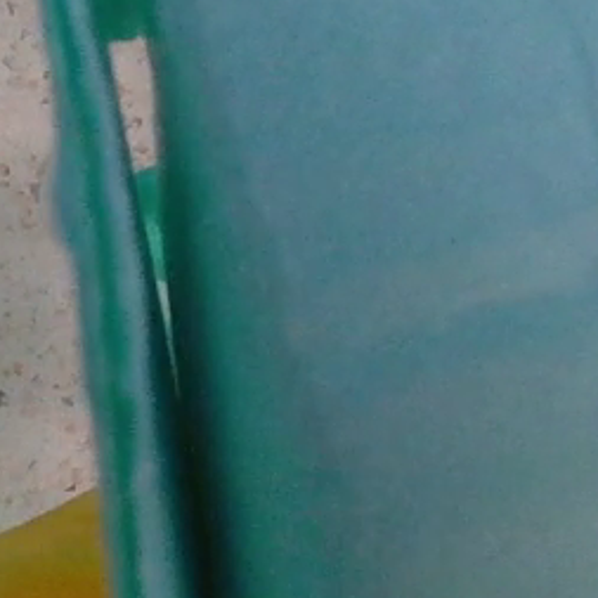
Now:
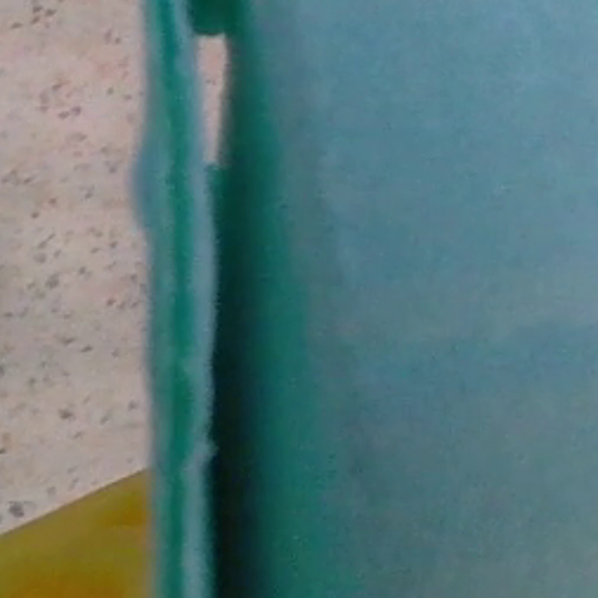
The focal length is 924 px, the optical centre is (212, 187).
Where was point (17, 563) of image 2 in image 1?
on the gripper
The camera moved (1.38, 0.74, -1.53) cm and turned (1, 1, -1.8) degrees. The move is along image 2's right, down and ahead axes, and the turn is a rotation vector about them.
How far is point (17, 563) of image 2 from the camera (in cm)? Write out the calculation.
In image 1: it moves with the camera, so can't triangulate
Estimated depth ≈ 7.1 cm
